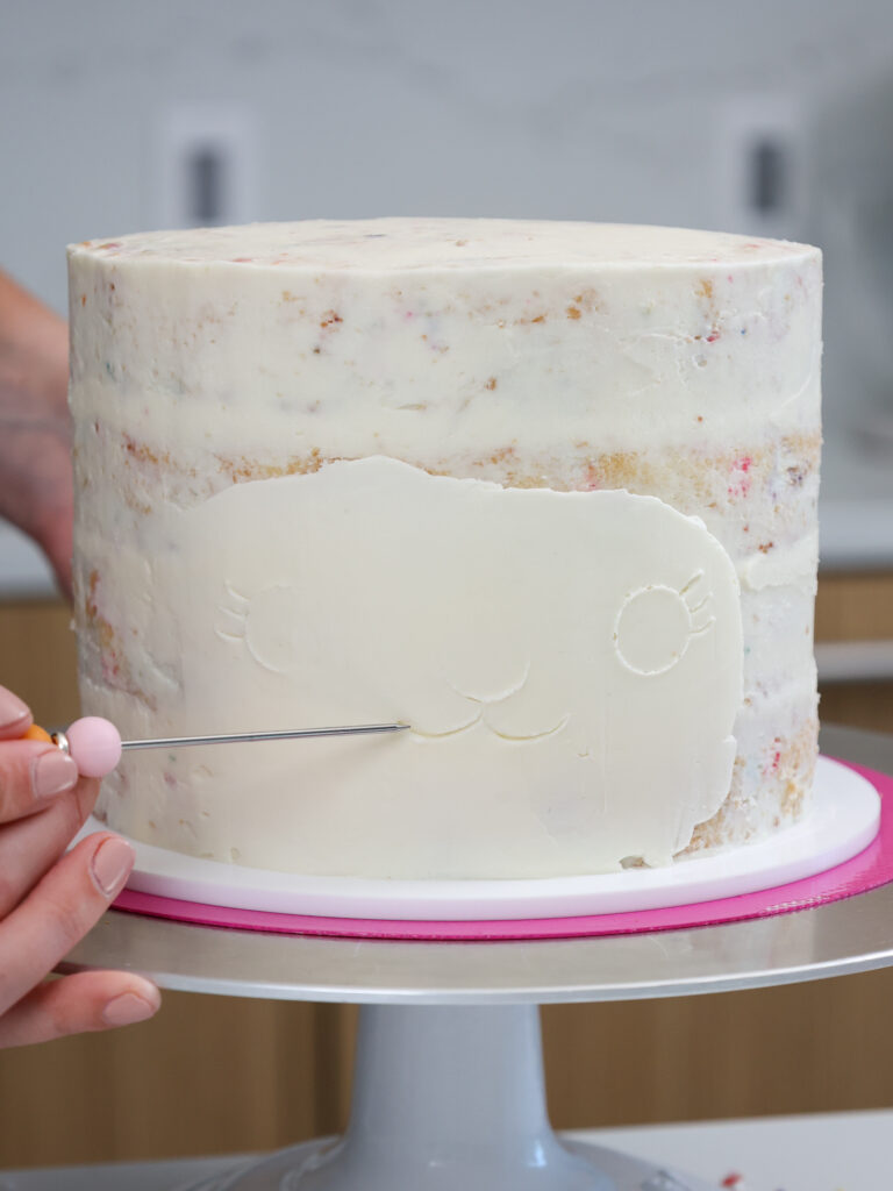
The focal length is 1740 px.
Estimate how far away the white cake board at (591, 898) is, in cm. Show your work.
Endpoints: (129, 888), (878, 798)
True size ≈ 37.5 cm
Size in pixels = √((878 - 129)² + (888 - 798)²) = 754 px
Depth = focal length × true size / size in pixels = 1740 × 37.5 / 754 = 86.5 cm
